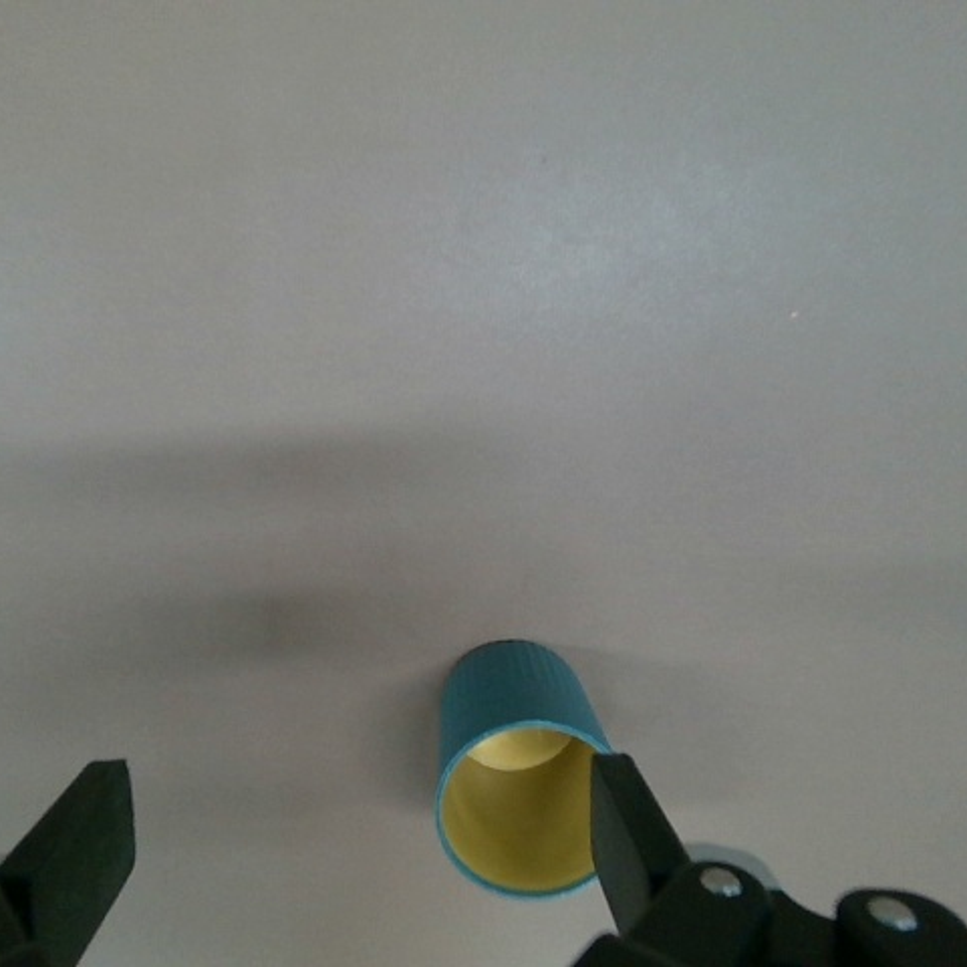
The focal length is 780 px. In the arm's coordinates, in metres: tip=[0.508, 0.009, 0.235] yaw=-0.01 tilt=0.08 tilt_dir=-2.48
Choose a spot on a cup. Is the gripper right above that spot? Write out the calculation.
Cup: pixel (532, 764)
Spot straight below the gripper: (416, 529)
Gap right in the image ≈ 0.060 m
Gap up in the image ≈ -0.127 m
Image right, in the arm's axes = (cos(yaw), sin(yaw)) = (cos(-0.01), sin(-0.01)) = (1.000, -0.010)
Image up, in the arm's axes = (-sin(yaw), cos(yaw)) = (0.010, 1.000)
Move = gap right × image right + gap up × image up = 0.060 × (1.000, -0.010) + (-0.127) × (0.010, 1.000) = (0.059, -0.128) m
Goal = tip + move = (0.508, 0.009) + (0.059, -0.128) = (0.567, -0.119) m
Length of the move = √(0.059² + (-0.128)²) = 0.141 m
Lined up (within 0.02 m)? 0.141 ≥ 0.02, so no
